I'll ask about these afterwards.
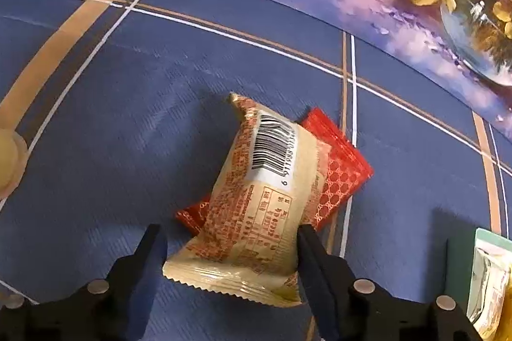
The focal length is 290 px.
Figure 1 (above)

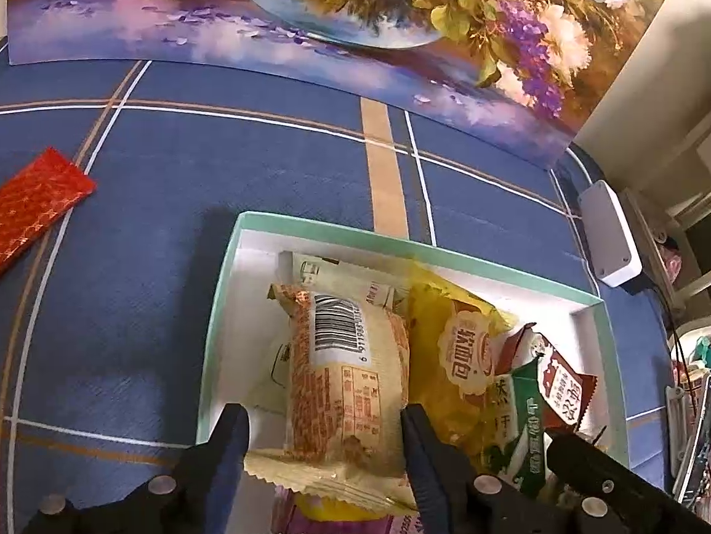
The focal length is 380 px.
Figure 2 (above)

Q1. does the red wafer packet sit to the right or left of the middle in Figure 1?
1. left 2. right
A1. 2

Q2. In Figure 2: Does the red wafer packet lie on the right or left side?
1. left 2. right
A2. 1

